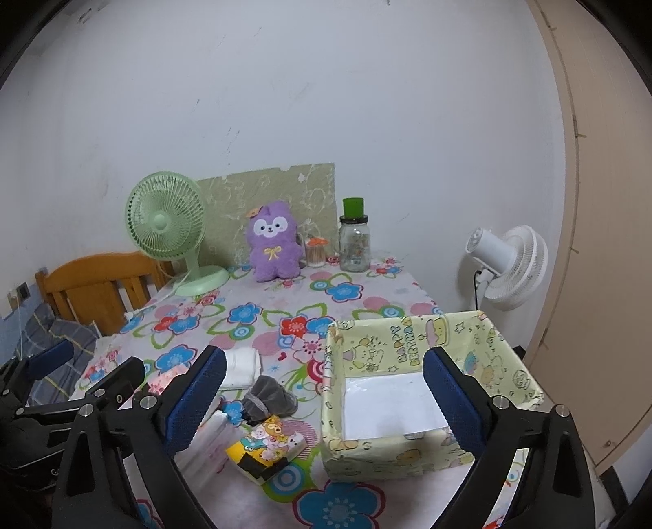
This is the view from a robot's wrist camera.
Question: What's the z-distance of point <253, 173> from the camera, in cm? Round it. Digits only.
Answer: 65

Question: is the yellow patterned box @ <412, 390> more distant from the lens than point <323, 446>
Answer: Yep.

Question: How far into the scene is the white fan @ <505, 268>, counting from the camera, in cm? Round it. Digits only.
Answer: 62

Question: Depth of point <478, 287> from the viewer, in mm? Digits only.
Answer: 687

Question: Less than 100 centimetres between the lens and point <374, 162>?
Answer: Yep.

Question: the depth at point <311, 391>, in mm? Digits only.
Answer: 306

